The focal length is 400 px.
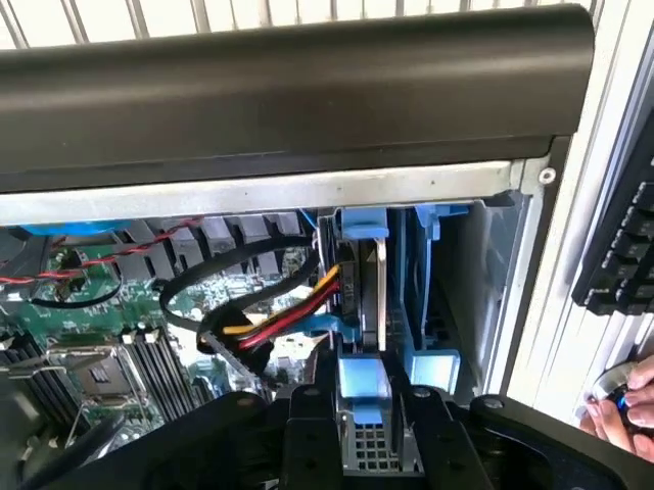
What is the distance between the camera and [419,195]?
0.12 m

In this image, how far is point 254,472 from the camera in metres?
0.10

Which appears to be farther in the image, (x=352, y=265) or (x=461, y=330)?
(x=461, y=330)

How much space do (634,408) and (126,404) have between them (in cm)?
50.8

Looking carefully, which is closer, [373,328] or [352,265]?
[352,265]

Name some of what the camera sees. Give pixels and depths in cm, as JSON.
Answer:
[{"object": "disk", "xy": [370, 296], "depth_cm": 17.0}]

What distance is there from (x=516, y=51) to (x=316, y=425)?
105 millimetres

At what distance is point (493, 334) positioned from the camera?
0.17m

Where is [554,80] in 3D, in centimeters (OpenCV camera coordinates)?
(6.0, -4.5, 10.5)

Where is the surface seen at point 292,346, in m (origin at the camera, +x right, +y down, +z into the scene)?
(-0.031, 0.090, 0.373)

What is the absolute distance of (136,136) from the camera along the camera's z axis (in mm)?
114

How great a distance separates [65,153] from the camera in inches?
4.60

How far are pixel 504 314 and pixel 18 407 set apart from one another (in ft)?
1.59

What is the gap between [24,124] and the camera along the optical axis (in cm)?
11.3

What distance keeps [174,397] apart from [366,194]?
1.223 feet

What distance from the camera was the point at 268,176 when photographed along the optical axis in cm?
12.2

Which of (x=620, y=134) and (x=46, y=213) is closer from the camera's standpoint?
(x=46, y=213)

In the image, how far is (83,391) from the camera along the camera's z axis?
0.41 meters
